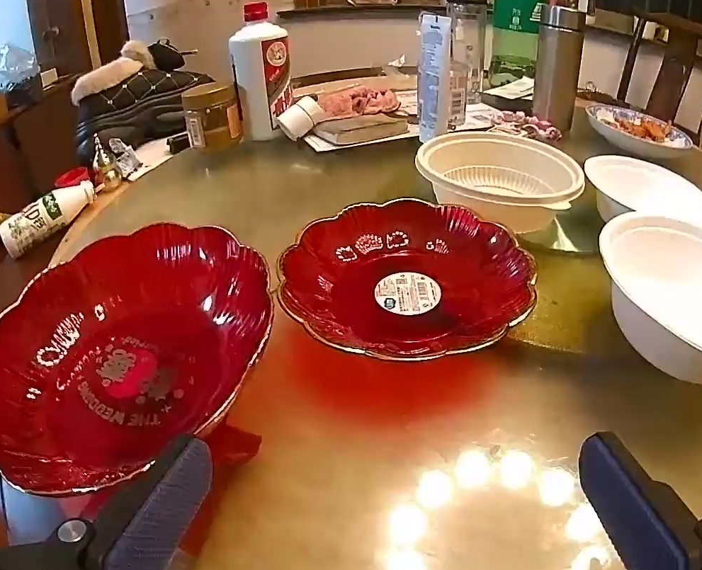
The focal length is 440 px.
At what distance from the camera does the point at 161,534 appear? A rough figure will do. roughly 8cm
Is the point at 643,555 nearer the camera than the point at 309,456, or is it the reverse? the point at 643,555
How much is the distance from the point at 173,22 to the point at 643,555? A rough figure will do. roughly 208cm
